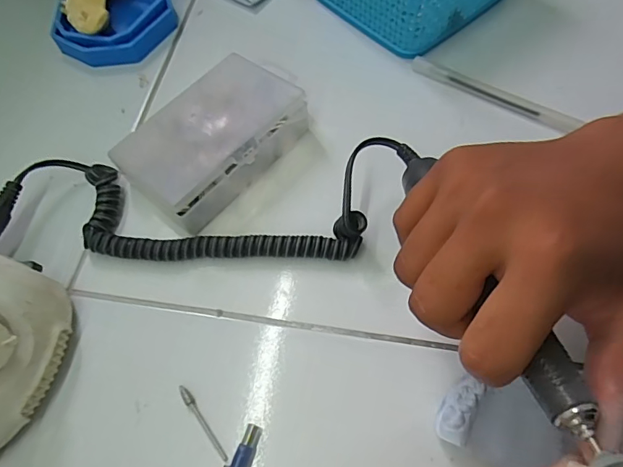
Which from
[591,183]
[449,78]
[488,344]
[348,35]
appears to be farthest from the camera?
[348,35]

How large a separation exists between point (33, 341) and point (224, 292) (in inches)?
3.98

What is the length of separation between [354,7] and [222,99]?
0.467ft

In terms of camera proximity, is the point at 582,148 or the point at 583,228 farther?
the point at 582,148

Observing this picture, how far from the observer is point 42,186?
1.053ft

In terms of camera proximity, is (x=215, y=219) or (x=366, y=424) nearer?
(x=366, y=424)

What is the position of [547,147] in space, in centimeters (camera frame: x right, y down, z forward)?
(10.4, -3.8, 20.2)

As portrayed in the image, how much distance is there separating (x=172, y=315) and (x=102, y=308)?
0.044 metres

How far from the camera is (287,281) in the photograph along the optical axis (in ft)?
0.903

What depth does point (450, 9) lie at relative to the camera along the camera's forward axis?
0.336m

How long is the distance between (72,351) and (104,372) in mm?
24

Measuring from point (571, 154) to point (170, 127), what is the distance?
0.746 ft

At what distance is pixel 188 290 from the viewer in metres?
0.277

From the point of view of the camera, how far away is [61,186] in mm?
316

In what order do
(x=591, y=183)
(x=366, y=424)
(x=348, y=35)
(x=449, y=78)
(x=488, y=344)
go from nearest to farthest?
(x=488, y=344) < (x=591, y=183) < (x=366, y=424) < (x=449, y=78) < (x=348, y=35)

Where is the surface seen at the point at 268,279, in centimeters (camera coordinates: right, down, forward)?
(-2.6, 2.8, 27.7)

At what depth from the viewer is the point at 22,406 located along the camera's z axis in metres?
0.231

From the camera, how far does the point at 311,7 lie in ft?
1.284

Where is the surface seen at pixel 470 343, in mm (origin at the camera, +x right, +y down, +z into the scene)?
(56, 39, 162)

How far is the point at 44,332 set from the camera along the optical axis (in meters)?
0.243

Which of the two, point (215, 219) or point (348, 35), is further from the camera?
point (348, 35)

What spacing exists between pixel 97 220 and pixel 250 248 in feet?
0.329

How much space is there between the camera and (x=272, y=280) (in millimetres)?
276
